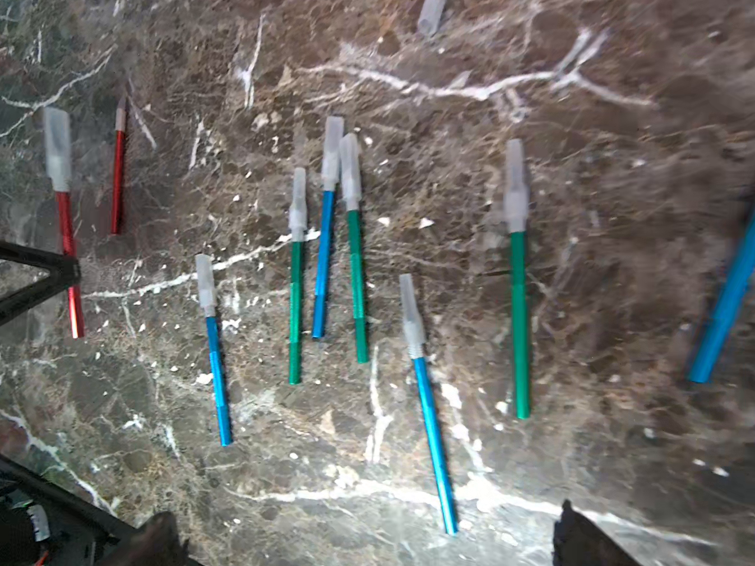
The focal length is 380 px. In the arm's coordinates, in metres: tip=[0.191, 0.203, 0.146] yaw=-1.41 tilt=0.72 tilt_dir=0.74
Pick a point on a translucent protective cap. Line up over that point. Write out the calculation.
Translucent protective cap: pixel (205, 280)
Where the gripper would land: (467, 435)
Gap right in the picture: about -0.205 m
Gap up in the picture: about 0.099 m
Picture right, in the arm's axes = (cos(yaw), sin(yaw)) = (cos(-1.41), sin(-1.41)) = (0.160, -0.987)
Picture up, in the arm's axes = (-sin(yaw), cos(yaw)) = (0.987, 0.160)
Move = gap right * picture right + gap up * picture up = -0.205 * (0.160, -0.987) + 0.099 * (0.987, 0.160) = (0.065, 0.218) m
Target = tip + move = (0.191, 0.203) + (0.065, 0.218) = (0.256, 0.421) m
Distance to move = sqrt(0.065^2 + 0.218^2) = 0.227 m
Lined up already (within 0.02 m)? 0.227 >= 0.02, so no
